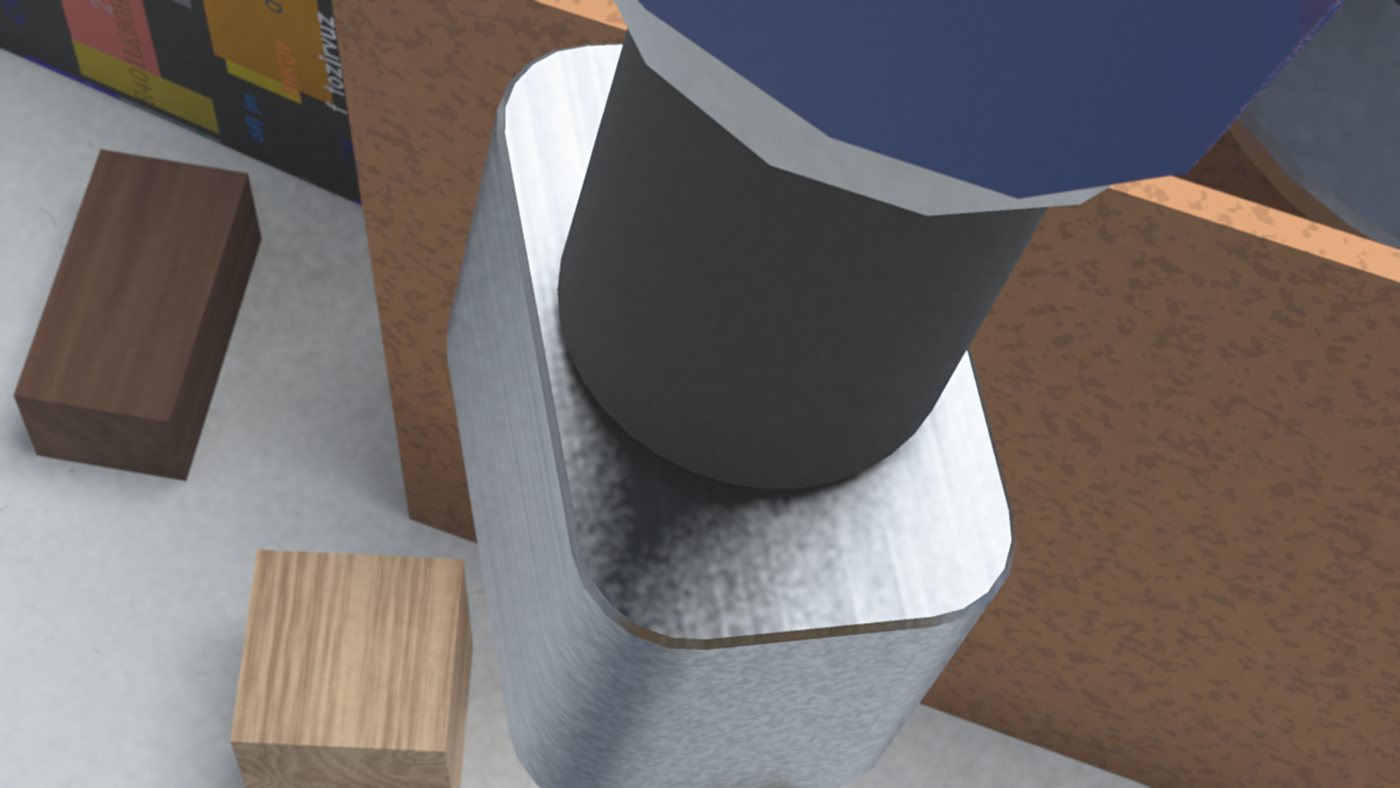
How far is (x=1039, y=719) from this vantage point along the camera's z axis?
622 mm

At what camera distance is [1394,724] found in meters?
0.561

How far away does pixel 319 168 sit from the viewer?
2.289ft

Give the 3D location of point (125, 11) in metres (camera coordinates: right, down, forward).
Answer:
(-0.143, -0.095, 0.679)

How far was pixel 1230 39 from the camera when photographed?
17.8cm

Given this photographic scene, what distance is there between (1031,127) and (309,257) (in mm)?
511

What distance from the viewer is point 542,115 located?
343mm

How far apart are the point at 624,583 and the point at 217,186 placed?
38.0 centimetres

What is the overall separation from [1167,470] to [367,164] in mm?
164

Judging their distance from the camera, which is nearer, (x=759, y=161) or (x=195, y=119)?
(x=759, y=161)

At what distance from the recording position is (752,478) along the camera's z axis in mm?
318

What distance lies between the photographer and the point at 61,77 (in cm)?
72.3

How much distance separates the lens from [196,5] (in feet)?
2.166

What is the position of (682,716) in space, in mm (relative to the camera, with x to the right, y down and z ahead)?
(-2, 39, 332)

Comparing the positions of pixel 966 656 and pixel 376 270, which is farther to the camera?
pixel 966 656

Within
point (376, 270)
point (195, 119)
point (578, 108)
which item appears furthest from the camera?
point (195, 119)

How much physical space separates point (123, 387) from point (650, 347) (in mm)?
362
